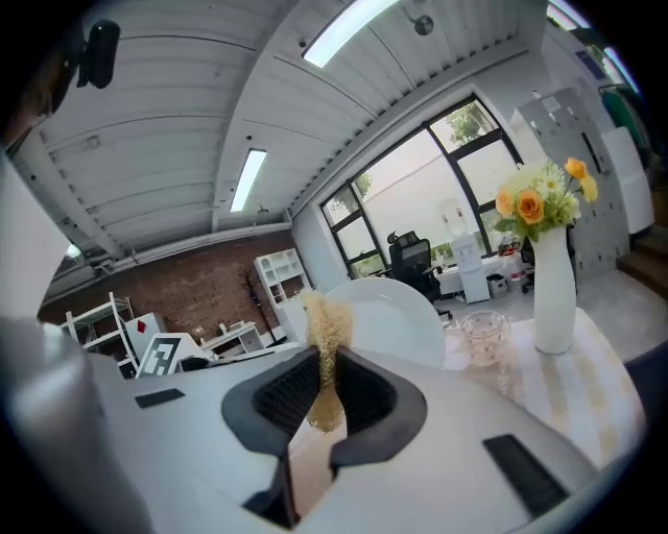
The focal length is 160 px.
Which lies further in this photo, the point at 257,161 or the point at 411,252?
the point at 411,252

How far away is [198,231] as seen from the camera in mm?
2636

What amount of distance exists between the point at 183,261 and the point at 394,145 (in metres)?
4.29

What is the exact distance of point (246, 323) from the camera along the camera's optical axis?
2698 mm

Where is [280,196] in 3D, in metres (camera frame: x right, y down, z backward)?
(-1.050, -1.558, -3.062)

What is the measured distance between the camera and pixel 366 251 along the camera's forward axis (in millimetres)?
3112

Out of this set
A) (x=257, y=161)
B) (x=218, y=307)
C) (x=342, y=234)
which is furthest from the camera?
(x=342, y=234)

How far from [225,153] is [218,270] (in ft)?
7.32

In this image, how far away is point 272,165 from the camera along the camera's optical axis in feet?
6.85

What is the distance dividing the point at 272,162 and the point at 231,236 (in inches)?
67.69

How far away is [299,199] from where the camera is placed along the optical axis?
3408 millimetres

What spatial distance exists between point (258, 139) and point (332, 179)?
157.8cm

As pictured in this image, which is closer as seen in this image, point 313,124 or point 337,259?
point 313,124

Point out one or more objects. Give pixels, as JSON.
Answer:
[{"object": "scrubber", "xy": [326, 332]}, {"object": "plate", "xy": [392, 319]}]

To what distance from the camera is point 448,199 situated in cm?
148.6

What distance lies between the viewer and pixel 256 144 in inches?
61.91

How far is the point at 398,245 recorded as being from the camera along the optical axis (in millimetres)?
2059

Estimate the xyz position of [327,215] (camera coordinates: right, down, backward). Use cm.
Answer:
(-6.6, -125.8, -348.2)
